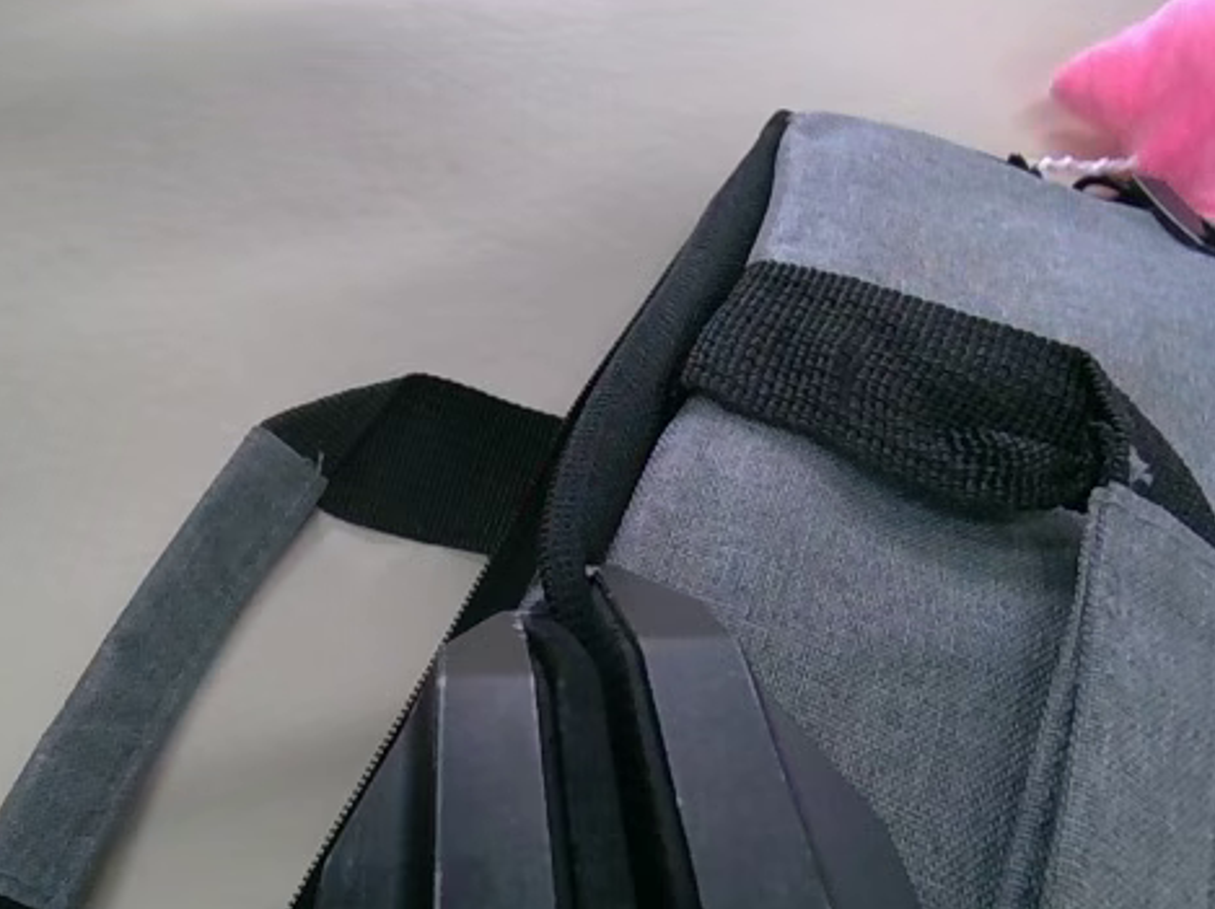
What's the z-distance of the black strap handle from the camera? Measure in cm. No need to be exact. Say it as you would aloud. Thirteen centimetres
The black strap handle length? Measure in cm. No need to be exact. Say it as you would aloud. Five centimetres
